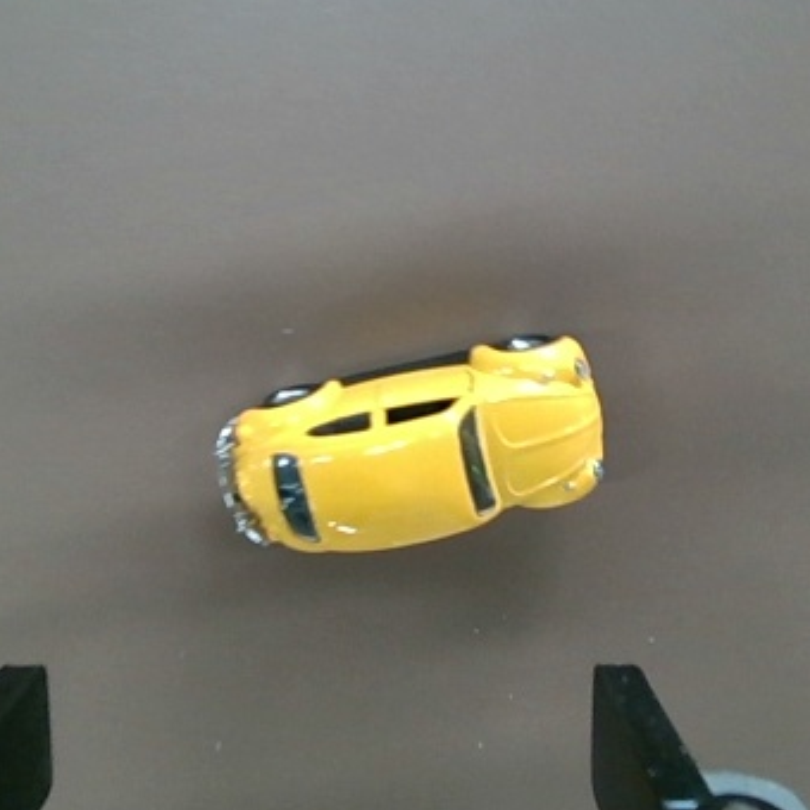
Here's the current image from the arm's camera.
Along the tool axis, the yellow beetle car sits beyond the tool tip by 7.6 cm.
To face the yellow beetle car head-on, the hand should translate 1.5 cm right and 2.4 cm up.
